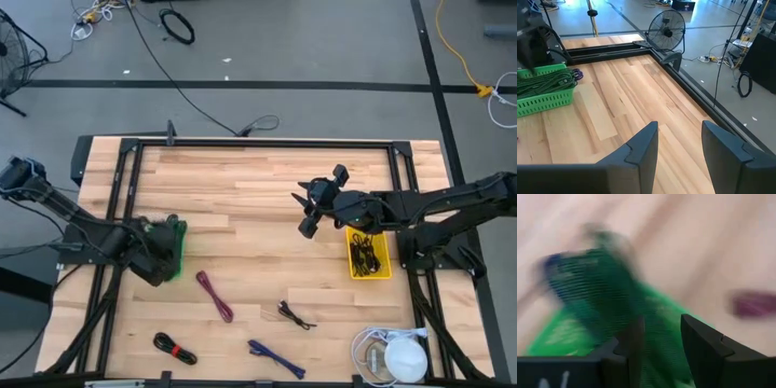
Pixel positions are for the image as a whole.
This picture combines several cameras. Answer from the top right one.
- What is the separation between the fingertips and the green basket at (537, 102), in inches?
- 15.4 inches, roughly.
